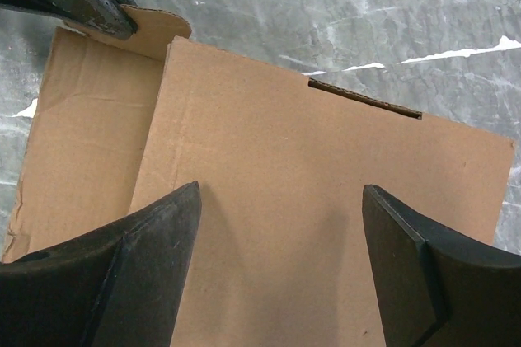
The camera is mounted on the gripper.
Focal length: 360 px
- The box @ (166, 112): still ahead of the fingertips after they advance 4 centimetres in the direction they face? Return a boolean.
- False
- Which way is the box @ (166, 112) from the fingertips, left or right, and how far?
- 0.048 metres to the left
